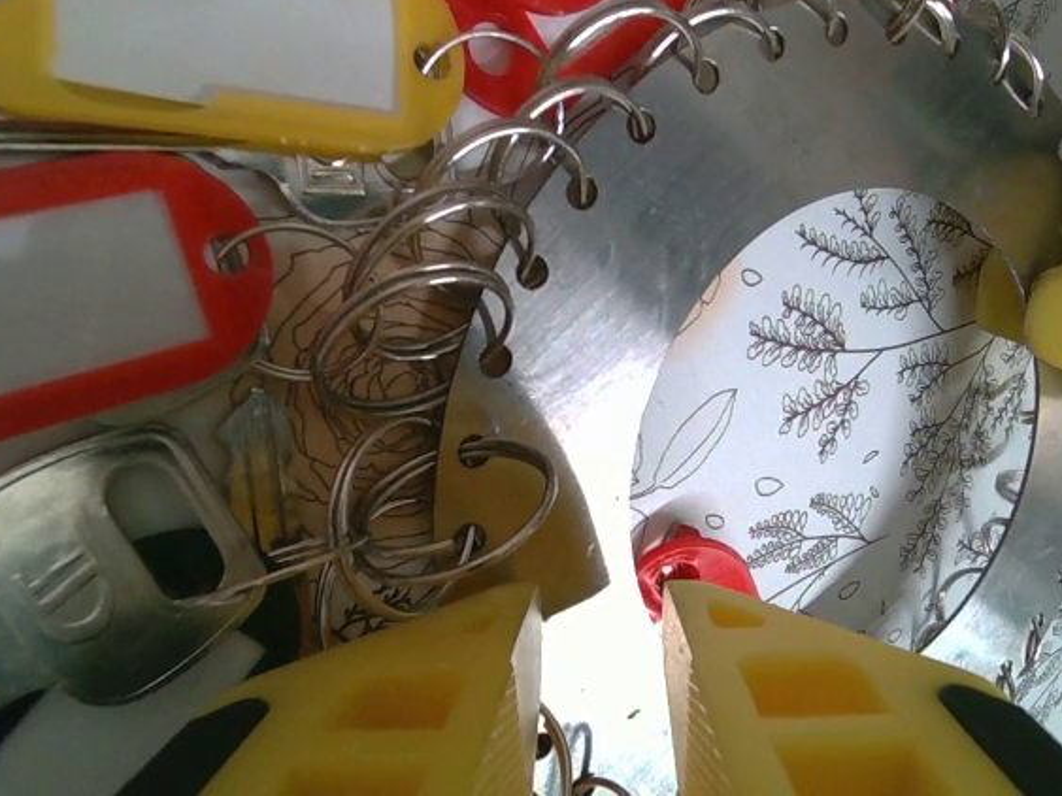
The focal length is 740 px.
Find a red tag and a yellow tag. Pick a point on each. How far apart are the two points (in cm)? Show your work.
Red tag: pixel (104, 295), depth: about 6.6 cm
Yellow tag: pixel (172, 12), depth: about 6.6 cm
Difference in the image plane: about 2.6 cm
Depth difference = 6.6 - 6.6 = 0.0 cm
Straight-line distance = sqrt(difference in the image plane^2 + depth difference^2) = sqrt(2.6^2 + 0.0^2) = 2.6 cm
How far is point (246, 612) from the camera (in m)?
0.078
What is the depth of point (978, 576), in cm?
17.4
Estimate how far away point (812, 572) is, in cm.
13.8
